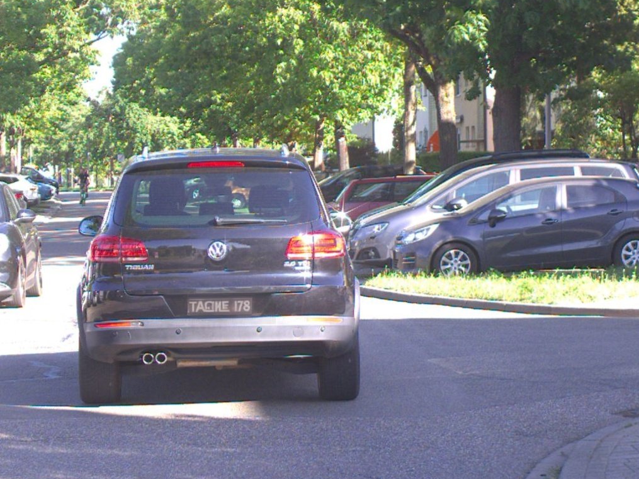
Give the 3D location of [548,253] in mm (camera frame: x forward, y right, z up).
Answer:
(30600, 3225, -201)

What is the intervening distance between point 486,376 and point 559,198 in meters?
15.1

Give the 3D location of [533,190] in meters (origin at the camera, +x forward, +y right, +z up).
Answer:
(30.97, 3.07, 0.70)

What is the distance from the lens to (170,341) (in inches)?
512

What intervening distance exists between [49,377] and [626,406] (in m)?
4.54

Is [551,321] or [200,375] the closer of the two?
[200,375]

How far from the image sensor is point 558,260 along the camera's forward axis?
30.6 meters

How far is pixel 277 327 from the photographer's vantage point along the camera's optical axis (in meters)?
13.1

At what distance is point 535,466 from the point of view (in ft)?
37.9

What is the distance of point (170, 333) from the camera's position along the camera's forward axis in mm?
12991

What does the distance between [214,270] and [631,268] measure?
1738 cm

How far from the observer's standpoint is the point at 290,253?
42.8 feet

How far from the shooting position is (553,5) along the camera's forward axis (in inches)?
1570

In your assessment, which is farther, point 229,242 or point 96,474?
point 229,242

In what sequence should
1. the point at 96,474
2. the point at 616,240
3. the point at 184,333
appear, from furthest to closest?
the point at 616,240, the point at 184,333, the point at 96,474

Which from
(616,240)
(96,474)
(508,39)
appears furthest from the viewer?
(508,39)

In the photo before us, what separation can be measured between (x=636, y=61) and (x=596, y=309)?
16.6 meters

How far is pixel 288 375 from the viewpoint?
13.7 m

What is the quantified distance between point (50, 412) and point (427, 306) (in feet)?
39.2

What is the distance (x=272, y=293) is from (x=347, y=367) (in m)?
0.81

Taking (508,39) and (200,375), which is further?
(508,39)

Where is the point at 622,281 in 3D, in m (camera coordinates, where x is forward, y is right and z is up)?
(25.82, 3.61, -0.49)

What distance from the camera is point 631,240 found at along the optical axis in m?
30.6
